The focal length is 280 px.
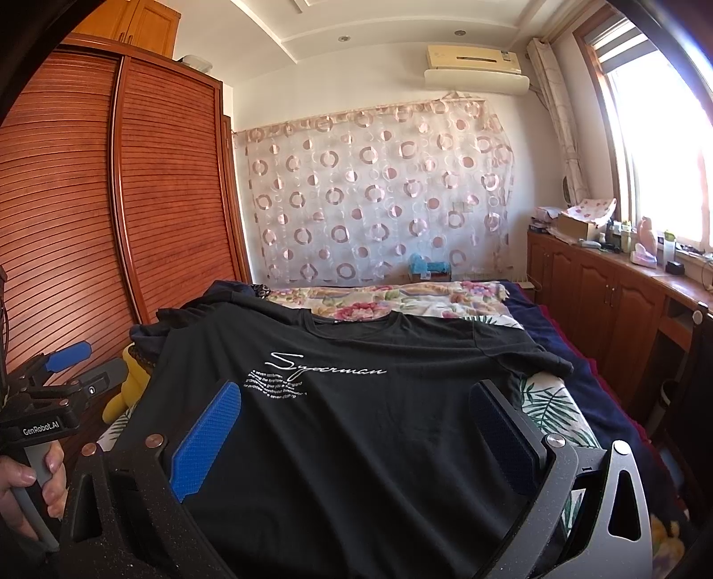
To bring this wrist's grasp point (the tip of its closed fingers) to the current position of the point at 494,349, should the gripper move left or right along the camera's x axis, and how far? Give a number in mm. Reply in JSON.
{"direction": "right", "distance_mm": 209}

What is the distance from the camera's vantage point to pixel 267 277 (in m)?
2.359

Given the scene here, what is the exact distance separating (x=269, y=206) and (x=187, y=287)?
1278 mm

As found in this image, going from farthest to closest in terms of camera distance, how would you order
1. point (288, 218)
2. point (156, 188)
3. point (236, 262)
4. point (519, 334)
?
point (288, 218), point (236, 262), point (156, 188), point (519, 334)

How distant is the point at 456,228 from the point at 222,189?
61.68 inches

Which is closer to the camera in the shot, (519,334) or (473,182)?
(519,334)

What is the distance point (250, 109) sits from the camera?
6.195 ft

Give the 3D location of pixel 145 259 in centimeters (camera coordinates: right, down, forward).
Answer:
(-80.7, -17.5, 84.8)

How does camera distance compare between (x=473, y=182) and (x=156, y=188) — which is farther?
(x=473, y=182)

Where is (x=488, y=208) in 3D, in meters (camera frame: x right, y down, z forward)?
(0.962, -0.693, 1.760)

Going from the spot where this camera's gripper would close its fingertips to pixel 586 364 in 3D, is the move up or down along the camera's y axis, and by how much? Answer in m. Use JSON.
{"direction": "down", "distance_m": 0.125}

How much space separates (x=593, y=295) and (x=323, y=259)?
6.213 feet

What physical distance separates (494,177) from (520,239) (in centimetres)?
49.2

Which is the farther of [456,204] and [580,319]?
[456,204]

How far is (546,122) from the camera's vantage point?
141.3 cm

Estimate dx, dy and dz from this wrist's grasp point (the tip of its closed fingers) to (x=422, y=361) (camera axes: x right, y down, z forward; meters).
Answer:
(0.095, 0.044, 0.253)

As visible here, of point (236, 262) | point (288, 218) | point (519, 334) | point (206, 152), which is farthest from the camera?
point (288, 218)

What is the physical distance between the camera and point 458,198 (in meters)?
1.807

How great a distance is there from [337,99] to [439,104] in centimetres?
78.2

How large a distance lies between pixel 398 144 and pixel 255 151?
1.183 m

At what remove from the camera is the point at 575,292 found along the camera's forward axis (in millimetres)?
1210

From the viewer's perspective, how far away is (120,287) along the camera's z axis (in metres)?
0.746

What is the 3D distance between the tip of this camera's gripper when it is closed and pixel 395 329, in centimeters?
37.4

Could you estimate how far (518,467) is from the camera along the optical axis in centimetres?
6.6

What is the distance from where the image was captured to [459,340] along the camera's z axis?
1.407 ft

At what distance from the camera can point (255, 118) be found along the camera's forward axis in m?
1.909

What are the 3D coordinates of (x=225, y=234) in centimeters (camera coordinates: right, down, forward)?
(-69.0, -37.6, 134.5)
